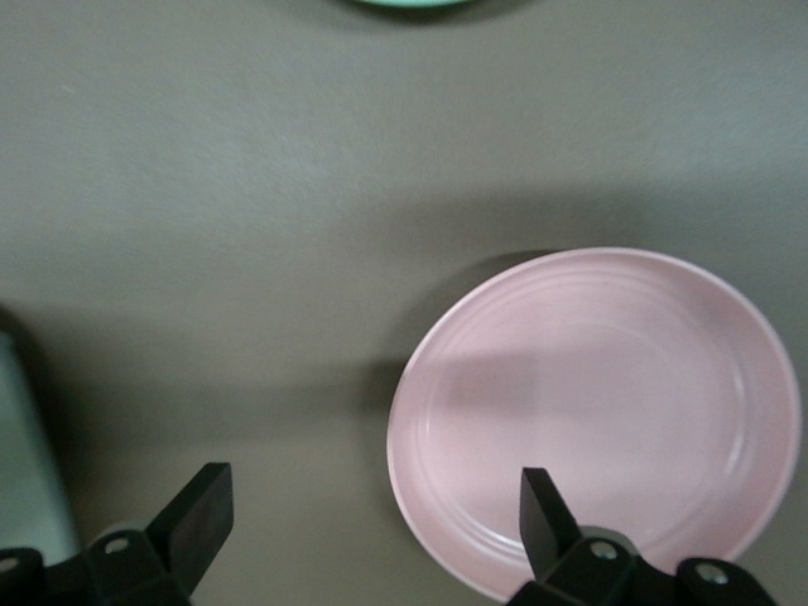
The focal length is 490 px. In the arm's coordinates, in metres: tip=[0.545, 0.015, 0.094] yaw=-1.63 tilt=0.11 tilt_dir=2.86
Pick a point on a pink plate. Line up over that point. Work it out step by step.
Pink plate: at (615, 369)
Going straight down, the gripper lands at: (393, 388)
Gap right in the picture ≈ 0.118 m
Gap up in the picture ≈ 0.010 m
Picture right, in the arm's axes = (cos(yaw), sin(yaw)) = (cos(-1.63), sin(-1.63)) = (-0.059, -0.998)
Picture up, in the arm's axes = (-sin(yaw), cos(yaw)) = (0.998, -0.059)
Move = gap right * picture right + gap up * picture up = 0.118 * (-0.059, -0.998) + 0.010 * (0.998, -0.059) = (0.003, -0.118) m
Goal = tip + move = (0.545, 0.015) + (0.003, -0.118) = (0.548, -0.103) m
Length of the move = sqrt(0.003^2 + (-0.118)^2) = 0.118 m
Lined up before moving (within 0.02 m)? 0.118 >= 0.02, so no
